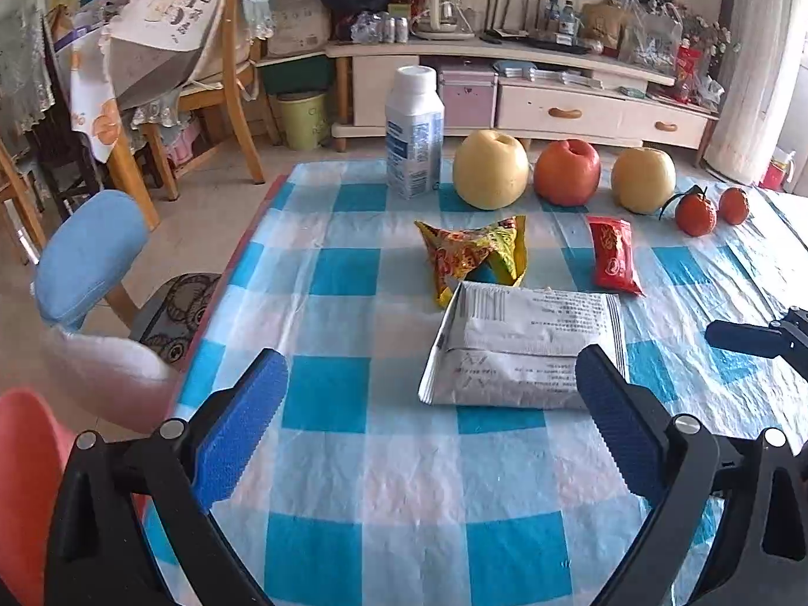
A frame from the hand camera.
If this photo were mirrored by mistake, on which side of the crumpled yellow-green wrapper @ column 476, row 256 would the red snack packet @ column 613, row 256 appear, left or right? left
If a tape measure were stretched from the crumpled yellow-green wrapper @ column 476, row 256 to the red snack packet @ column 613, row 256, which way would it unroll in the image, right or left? right
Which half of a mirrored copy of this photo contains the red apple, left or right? left
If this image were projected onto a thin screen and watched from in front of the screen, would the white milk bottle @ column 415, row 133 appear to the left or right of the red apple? left
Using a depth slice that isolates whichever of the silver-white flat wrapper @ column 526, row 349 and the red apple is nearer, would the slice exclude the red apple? yes
